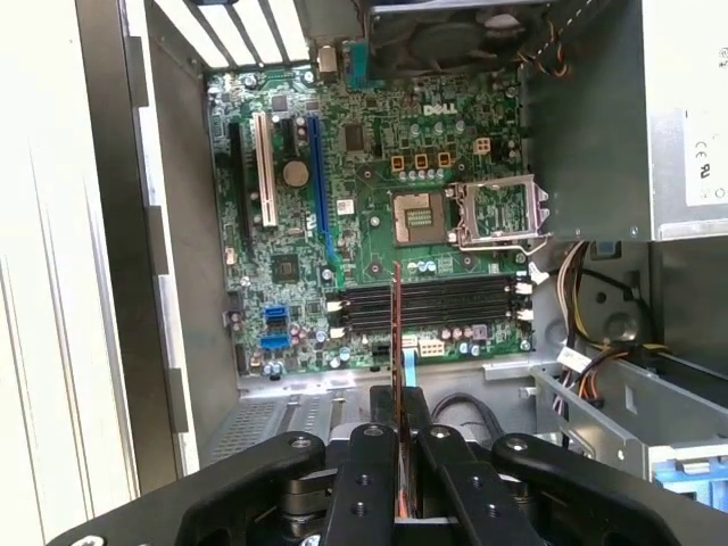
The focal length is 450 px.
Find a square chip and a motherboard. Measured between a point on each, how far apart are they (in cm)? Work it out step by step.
Square chip: at (418, 213), depth ≈ 35.8 cm
Motherboard: at (349, 175), depth ≈ 35.6 cm
Gap in the image plane ≈ 6.2 cm
Depth gap = 35.8 - 35.6 = 0.2 cm
Distance = sqrt(gap in the image plane^2 + depth gap^2) = sqrt(6.2^2 + 0.2^2) = 6.2 cm
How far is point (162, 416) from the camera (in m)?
0.211
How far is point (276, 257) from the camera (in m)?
0.359
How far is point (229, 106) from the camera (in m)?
0.350
